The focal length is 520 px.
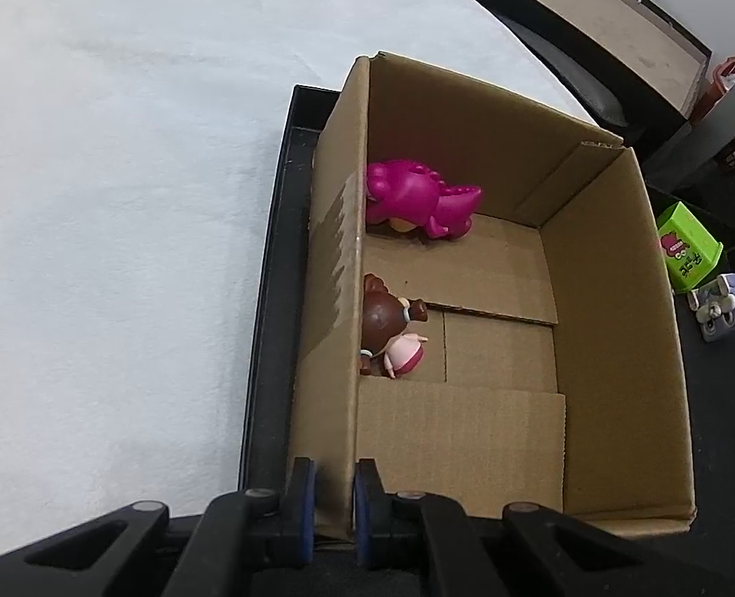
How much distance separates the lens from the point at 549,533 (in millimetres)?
75

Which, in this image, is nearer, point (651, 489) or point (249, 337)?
point (651, 489)

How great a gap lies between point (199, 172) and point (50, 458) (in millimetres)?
172

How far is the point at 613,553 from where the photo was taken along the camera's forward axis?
0.069 metres

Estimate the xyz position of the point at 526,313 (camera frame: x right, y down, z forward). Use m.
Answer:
(0.090, 0.007, 0.280)

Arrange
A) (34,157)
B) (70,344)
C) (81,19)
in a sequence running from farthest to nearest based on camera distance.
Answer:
(81,19), (34,157), (70,344)

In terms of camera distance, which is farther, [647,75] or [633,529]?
[647,75]

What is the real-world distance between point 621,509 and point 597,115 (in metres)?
0.401

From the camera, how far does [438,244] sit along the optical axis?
0.282 metres

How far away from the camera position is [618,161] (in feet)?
0.809

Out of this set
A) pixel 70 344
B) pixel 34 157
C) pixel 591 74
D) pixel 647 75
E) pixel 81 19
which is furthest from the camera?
pixel 647 75

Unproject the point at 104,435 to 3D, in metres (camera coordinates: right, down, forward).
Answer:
(-0.118, 0.060, 0.204)

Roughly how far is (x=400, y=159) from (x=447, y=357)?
0.340 ft

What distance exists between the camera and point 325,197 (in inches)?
8.66

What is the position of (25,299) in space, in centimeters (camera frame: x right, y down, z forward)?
(-17.1, -0.3, 21.8)

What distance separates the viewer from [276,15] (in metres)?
0.356

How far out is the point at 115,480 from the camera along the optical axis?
0.646 ft

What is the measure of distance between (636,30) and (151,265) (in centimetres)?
75.0

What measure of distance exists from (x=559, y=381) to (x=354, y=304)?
164 mm

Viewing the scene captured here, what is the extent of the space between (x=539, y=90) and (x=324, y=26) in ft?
0.608

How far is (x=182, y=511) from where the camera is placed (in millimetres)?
200

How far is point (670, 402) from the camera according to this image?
0.635 feet
